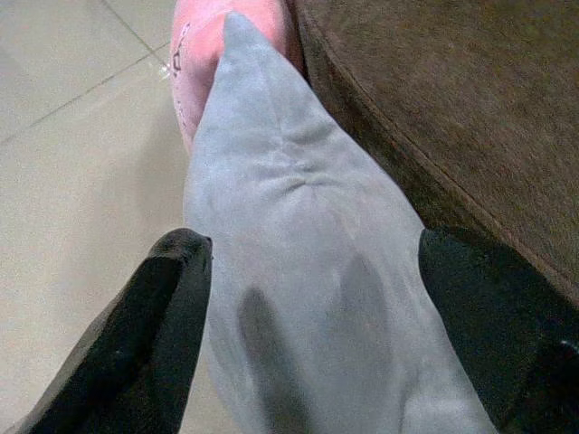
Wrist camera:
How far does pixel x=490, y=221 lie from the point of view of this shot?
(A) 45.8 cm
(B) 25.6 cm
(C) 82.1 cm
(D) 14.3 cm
(D)
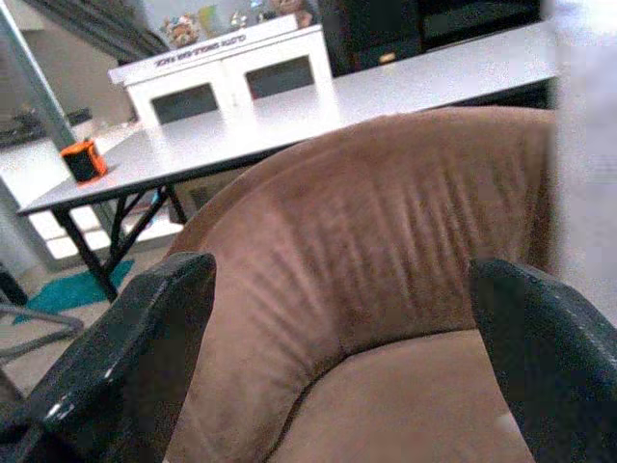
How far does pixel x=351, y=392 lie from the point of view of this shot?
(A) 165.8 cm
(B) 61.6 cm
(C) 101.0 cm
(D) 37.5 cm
(B)
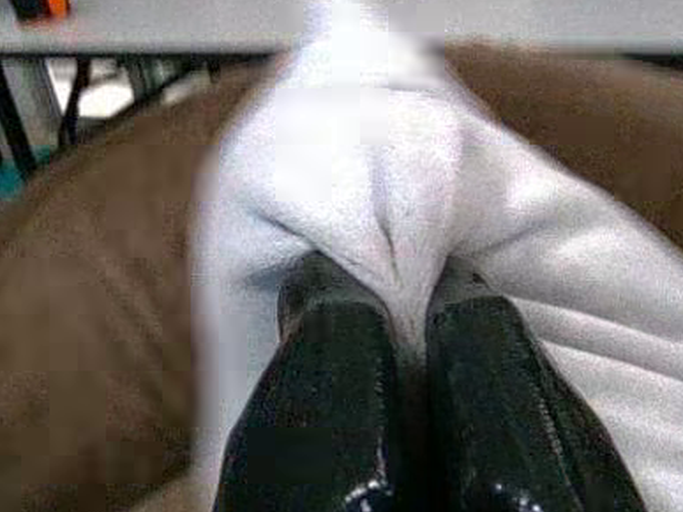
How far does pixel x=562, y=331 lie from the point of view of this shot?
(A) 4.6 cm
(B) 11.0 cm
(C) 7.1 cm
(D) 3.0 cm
(B)
